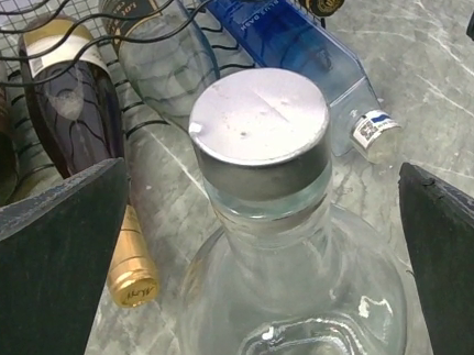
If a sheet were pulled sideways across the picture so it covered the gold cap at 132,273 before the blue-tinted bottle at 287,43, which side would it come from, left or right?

Left.

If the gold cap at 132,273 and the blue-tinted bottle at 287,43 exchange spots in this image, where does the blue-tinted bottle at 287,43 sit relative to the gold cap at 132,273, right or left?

Left.

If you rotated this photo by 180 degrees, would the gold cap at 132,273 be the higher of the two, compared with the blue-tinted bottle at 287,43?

Yes.

